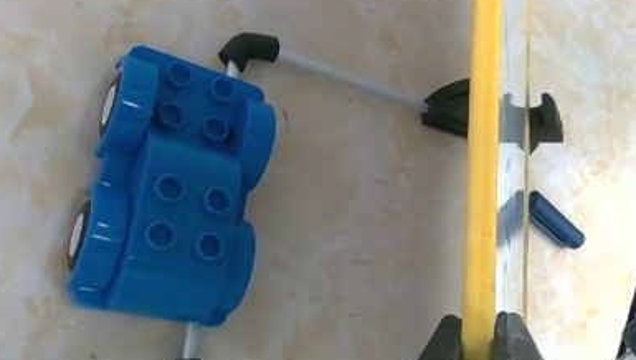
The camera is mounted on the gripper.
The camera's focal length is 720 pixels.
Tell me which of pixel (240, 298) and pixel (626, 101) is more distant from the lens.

pixel (626, 101)

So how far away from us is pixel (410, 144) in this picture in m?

0.347 m

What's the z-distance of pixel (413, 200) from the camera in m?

0.341 m

